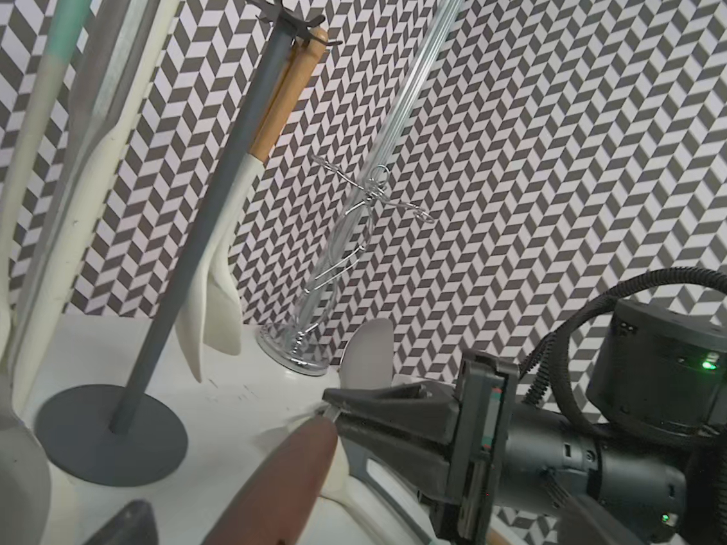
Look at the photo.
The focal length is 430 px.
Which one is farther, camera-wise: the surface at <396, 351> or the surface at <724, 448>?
surface at <396, 351>
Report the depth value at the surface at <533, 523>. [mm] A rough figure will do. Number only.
728
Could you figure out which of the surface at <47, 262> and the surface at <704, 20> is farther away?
surface at <704, 20>
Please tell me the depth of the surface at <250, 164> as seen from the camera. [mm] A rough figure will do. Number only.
395
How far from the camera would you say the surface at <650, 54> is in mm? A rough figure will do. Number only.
721
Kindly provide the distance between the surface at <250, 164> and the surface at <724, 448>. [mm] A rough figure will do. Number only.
374
